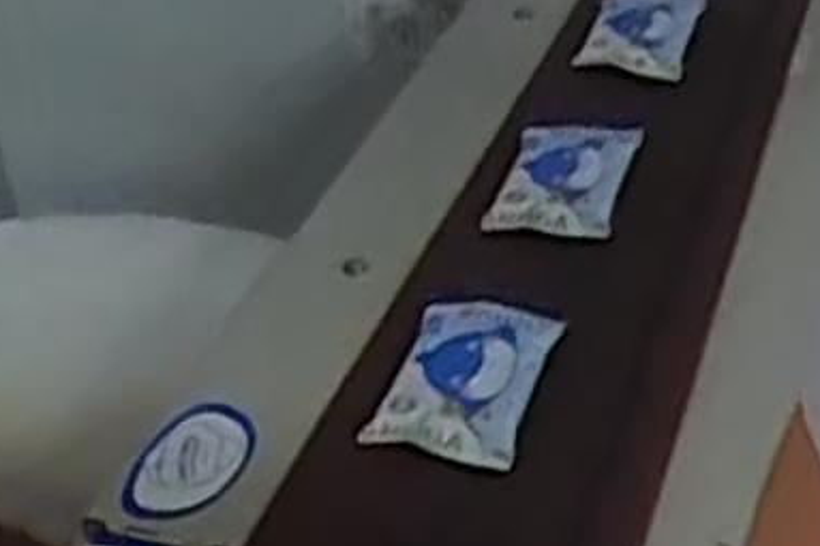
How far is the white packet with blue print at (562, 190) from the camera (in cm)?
110.7
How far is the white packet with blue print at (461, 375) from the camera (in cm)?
90.9
